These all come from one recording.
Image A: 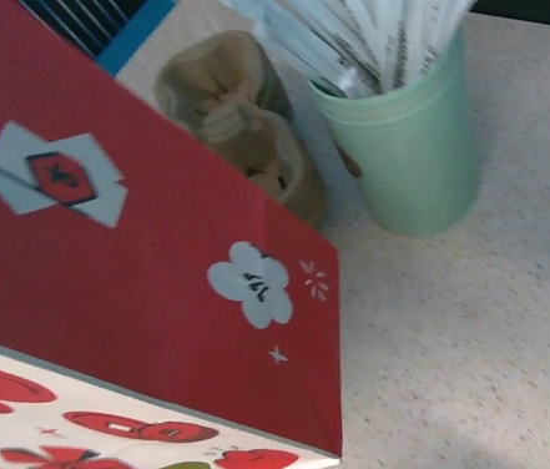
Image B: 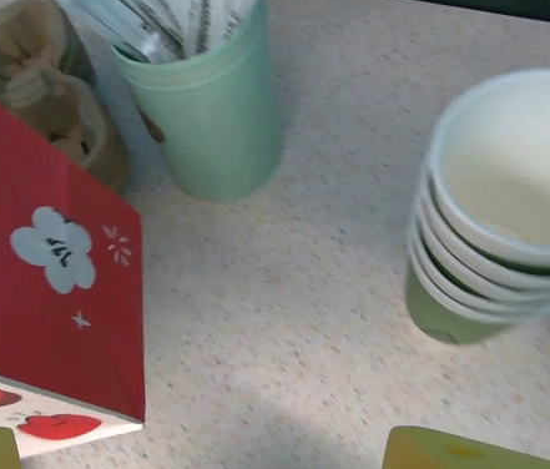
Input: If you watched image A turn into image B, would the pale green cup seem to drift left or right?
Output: left
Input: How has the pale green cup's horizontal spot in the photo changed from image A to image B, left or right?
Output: left
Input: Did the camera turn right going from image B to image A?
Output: no
